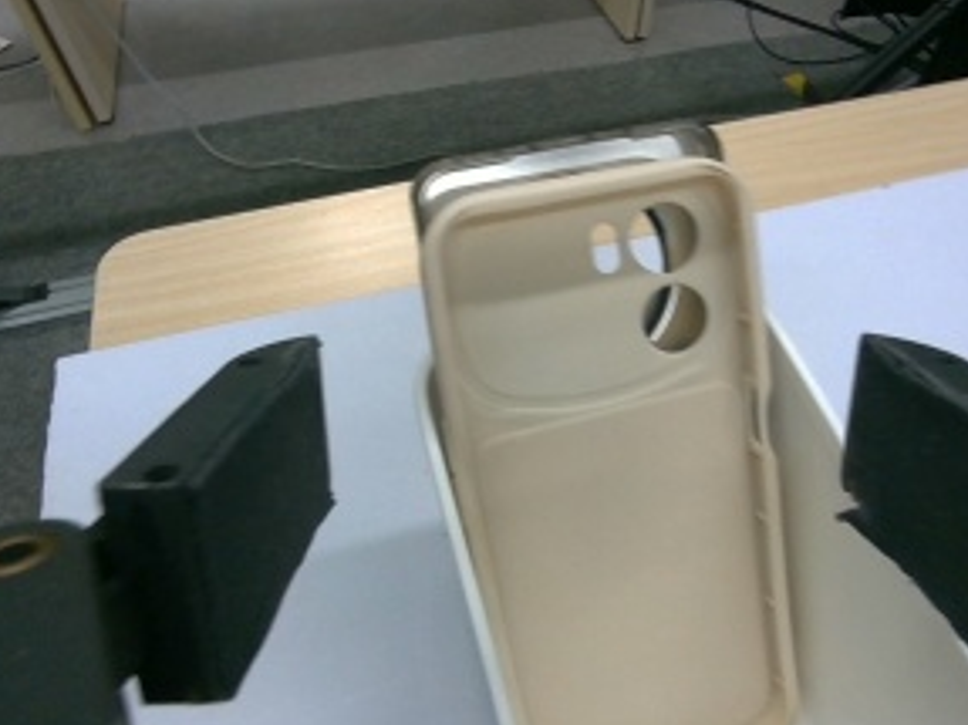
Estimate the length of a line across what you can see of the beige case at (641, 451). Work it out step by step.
Physical size ≈ 8.4 cm
Edge pixels: (449, 468), (765, 441)
Size in pixels = √((765 - 449)² + (468 - 441)²) = 317 px
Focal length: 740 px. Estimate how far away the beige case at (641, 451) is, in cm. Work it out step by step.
Depth = focal length · physical size / size in pixels = 740 · 8.4 / 317 = 19.6 cm
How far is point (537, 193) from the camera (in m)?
0.169
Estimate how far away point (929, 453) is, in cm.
8.4
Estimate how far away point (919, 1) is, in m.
1.403
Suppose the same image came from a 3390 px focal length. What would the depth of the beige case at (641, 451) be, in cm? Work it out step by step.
Depth = focal length · physical size / size in pixels = 3390 · 8.4 / 317 = 89.8 cm
